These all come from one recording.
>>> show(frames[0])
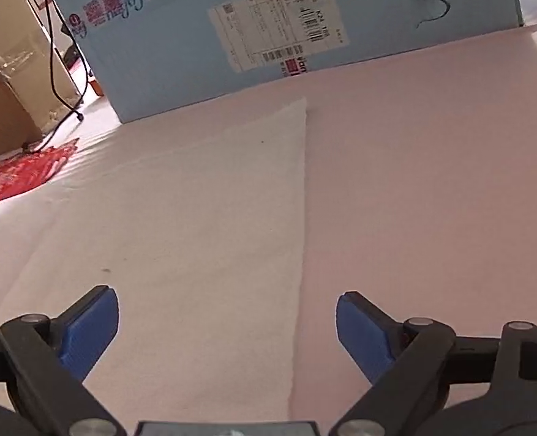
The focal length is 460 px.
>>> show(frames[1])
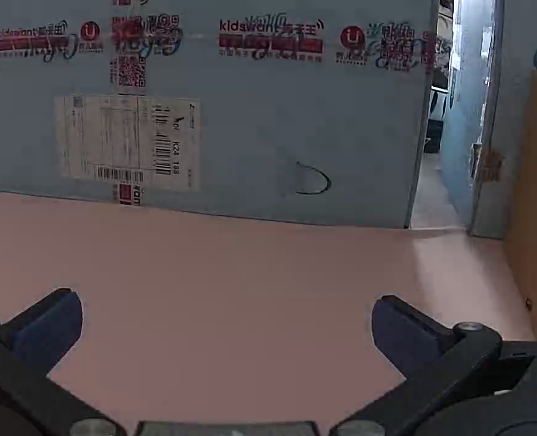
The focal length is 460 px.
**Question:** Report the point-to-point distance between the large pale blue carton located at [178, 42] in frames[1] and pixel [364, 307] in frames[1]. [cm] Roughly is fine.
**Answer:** 22 cm

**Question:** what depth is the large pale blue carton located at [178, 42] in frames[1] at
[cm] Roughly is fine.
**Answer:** 31 cm

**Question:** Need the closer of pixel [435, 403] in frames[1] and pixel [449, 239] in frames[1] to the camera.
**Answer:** pixel [435, 403] in frames[1]

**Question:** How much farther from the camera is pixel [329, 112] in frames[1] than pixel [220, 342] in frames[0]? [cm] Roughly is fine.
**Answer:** 11 cm

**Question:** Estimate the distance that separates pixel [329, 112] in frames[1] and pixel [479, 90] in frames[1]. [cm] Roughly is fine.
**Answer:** 13 cm

